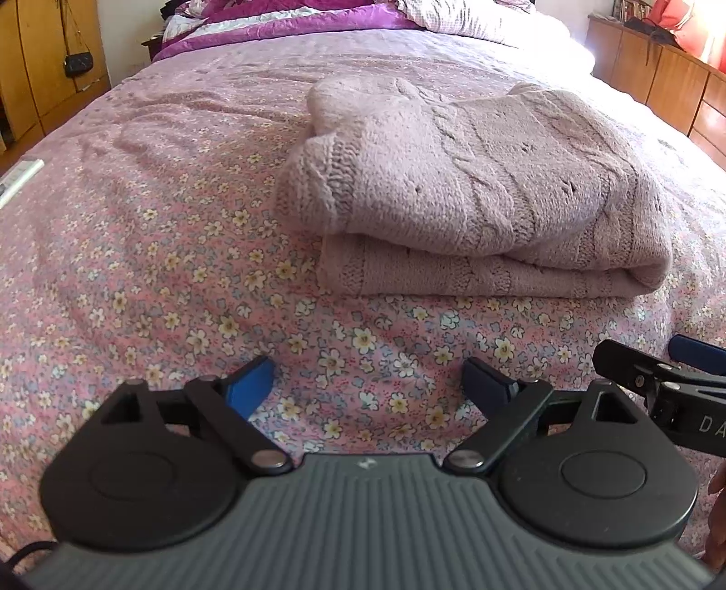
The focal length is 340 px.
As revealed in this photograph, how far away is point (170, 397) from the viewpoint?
0.081 meters

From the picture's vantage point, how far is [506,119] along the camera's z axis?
178mm

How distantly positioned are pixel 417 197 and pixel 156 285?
13.5cm

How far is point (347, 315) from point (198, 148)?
0.211m

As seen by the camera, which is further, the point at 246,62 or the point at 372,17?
the point at 372,17

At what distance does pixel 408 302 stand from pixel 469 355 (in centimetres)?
3.5

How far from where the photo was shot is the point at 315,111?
0.150 m

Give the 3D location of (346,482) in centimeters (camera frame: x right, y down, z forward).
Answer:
(-0.4, 3.8, 5.5)

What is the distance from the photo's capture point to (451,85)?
37.6 centimetres

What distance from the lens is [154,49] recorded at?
1.300 metres

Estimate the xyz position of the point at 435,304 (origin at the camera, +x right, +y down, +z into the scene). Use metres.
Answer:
(0.030, 0.011, 0.147)

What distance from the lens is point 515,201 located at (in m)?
0.122

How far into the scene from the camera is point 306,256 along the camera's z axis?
161 millimetres

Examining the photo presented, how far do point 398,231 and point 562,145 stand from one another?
12.8cm

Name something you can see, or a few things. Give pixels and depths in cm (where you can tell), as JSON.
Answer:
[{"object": "wooden dresser", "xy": [657, 76]}, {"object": "folded dusty-pink knit sweater", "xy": [477, 191], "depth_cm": 12.2}, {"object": "flowered pink bedspread", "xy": [159, 236], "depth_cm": 17.0}]

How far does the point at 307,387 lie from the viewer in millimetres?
128

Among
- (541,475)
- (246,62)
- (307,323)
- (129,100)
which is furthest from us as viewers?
(246,62)

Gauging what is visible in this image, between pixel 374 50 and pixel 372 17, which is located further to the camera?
pixel 372 17
